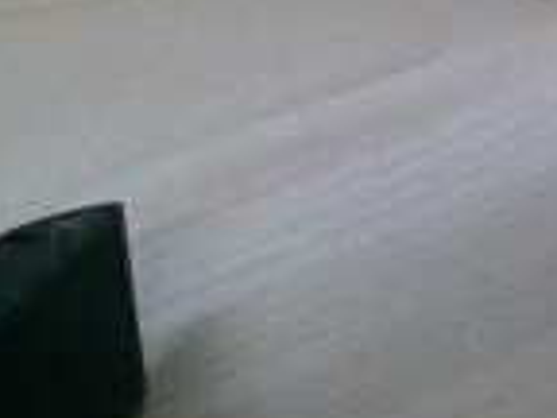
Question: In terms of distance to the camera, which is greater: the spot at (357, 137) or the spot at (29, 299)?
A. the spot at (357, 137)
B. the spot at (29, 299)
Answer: A. the spot at (357, 137)

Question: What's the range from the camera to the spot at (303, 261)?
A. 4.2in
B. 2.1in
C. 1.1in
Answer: A. 4.2in

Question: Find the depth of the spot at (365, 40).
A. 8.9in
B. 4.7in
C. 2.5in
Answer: B. 4.7in

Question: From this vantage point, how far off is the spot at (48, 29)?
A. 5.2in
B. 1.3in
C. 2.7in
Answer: A. 5.2in

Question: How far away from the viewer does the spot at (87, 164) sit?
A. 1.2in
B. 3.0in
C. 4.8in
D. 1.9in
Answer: C. 4.8in

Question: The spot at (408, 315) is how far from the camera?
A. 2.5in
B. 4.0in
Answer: B. 4.0in

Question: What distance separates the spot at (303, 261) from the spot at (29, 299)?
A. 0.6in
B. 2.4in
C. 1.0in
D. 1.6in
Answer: D. 1.6in

